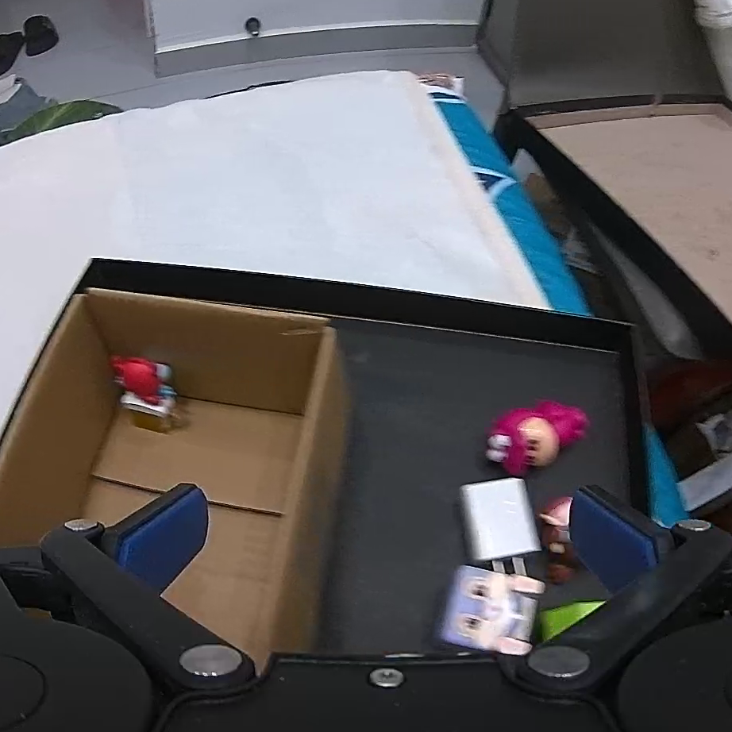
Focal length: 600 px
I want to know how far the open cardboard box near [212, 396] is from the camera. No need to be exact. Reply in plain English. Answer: The estimated depth of the open cardboard box near [212, 396] from the camera is 37 cm.
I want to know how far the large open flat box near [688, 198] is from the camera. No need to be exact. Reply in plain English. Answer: The estimated depth of the large open flat box near [688, 198] from the camera is 59 cm.
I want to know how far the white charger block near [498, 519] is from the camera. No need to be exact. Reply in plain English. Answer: The estimated depth of the white charger block near [498, 519] from the camera is 33 cm.
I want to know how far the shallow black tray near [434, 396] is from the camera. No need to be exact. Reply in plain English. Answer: The estimated depth of the shallow black tray near [434, 396] from the camera is 40 cm.
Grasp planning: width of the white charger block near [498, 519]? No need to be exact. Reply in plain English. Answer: The true width of the white charger block near [498, 519] is 4 cm.
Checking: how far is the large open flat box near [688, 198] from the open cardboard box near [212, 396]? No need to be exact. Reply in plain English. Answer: A string stretched from the large open flat box near [688, 198] to the open cardboard box near [212, 396] would measure 54 cm.
